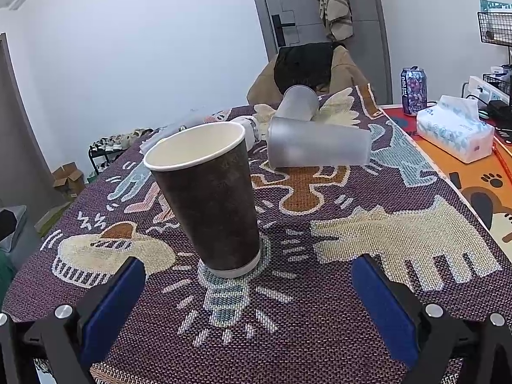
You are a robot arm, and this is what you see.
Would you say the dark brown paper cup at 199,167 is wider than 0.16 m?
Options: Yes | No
No
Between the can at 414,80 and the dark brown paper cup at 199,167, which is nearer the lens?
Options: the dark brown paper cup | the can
the dark brown paper cup
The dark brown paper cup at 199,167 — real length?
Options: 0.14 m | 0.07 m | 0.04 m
0.14 m
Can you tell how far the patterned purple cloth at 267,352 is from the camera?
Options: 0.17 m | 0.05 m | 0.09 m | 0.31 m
0.17 m
